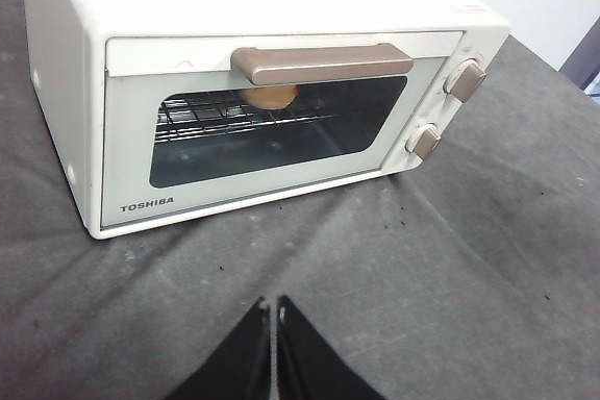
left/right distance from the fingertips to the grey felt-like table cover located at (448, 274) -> 17.5 cm right
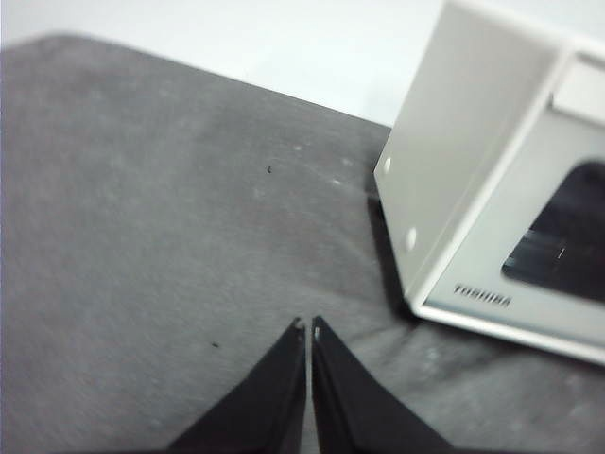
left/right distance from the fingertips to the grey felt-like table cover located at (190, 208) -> 9.8 cm left
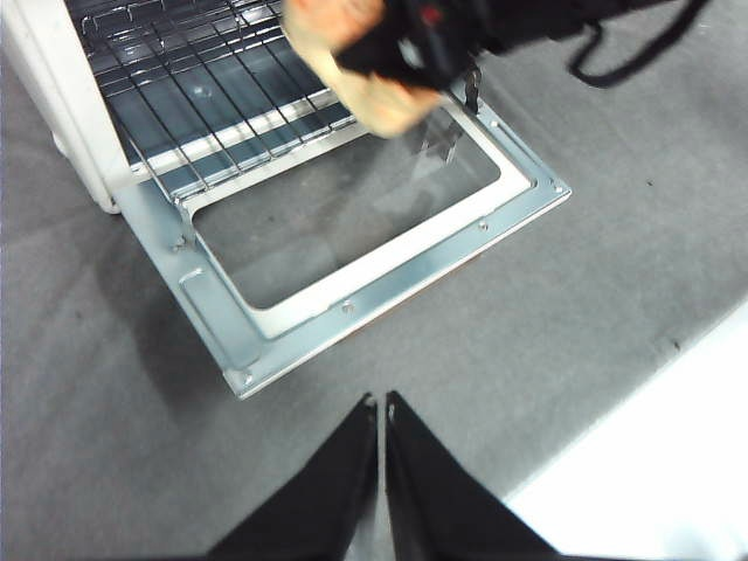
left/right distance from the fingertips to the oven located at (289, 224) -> 7.2 cm left
